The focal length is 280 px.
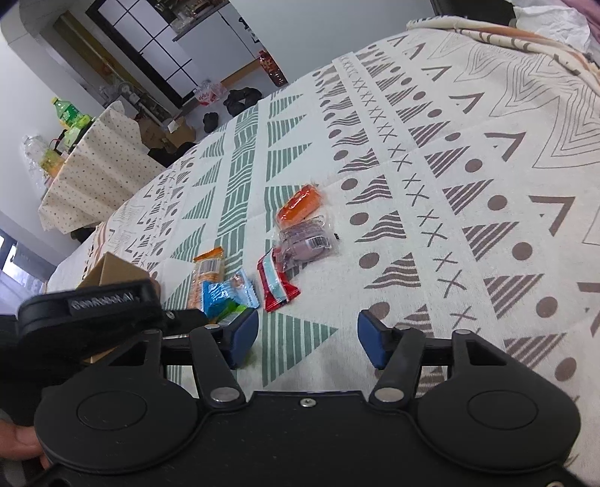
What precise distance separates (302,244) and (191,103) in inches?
123.66

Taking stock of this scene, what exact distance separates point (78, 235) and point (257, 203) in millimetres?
1461

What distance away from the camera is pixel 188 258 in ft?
1.18

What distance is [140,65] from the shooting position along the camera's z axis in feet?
7.35

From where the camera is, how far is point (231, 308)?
0.25 meters

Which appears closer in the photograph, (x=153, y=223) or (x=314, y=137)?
(x=314, y=137)

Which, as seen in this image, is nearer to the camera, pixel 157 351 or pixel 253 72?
pixel 157 351

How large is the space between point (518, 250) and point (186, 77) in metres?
3.42

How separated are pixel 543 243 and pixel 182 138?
2160 mm

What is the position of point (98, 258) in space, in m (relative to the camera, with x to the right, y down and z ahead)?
(-0.587, 0.035, 0.626)

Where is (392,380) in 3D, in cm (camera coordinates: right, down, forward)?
(2.1, 3.4, 6.3)

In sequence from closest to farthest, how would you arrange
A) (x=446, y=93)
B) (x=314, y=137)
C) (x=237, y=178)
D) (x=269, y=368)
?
1. (x=269, y=368)
2. (x=446, y=93)
3. (x=314, y=137)
4. (x=237, y=178)

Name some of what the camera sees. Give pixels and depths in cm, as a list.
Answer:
- purple snack [308,244]: 23.9 cm
- cardboard box [109,268]: 28.5 cm
- blue packet [225,294]: 24.6 cm
- orange sweet [300,204]: 27.9 cm
- red-and-pale-blue packet [278,283]: 24.0 cm

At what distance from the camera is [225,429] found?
4.6 centimetres

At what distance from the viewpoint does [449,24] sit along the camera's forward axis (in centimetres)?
32.2

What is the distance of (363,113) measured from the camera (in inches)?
12.77

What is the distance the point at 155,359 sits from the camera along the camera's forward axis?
6.7 centimetres

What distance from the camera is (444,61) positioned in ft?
0.95
